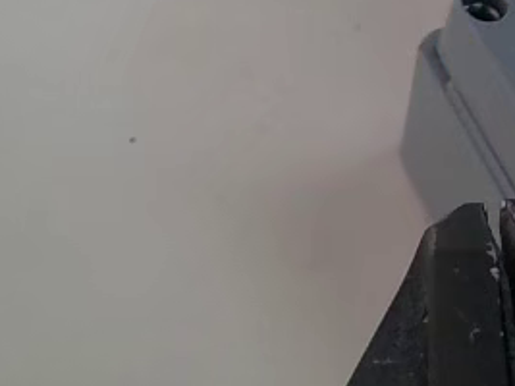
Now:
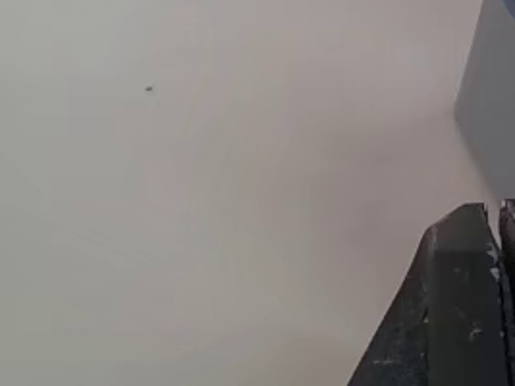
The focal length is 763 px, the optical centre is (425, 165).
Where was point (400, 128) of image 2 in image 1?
[350, 167]
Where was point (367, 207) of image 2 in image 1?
[323, 237]
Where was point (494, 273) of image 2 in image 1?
on the gripper
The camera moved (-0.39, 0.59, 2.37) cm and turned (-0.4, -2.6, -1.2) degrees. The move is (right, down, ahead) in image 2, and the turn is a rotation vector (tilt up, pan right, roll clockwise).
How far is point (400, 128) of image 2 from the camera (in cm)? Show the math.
In image 1: (350, 167)
Lens distortion: small
Without the rotation = (350, 167) rotated by (0.4, 2.6, 1.2) degrees = (385, 160)
Shift in y = 160 − 128 = 32 px
Pixels from centre = 160 − 165 = -5 px
Depth = (focal length × move down − pixels from centre × move ahead) / shift = (763 × 0.59 − (-5) × 2.37) / 32 = (450.17 − (-11.85)) / 32 = 462.02 / 32 = 14.4 cm
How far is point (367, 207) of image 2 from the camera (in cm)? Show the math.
In image 1: (323, 237)
Lens distortion: small
Without the rotation = (323, 237) rotated by (0.4, 2.6, 1.2) degrees = (357, 230)
Shift in y = 230 − 207 = 23 px
Pixels from centre = 230 − 165 = 65 px
Depth = (focal length × move down − pixels from centre × move ahead) / shift = (763 × 0.59 − 65 × 2.37) / 23 = (450.17 − 154.05) / 23 = 296.12 / 23 = 12.9 cm
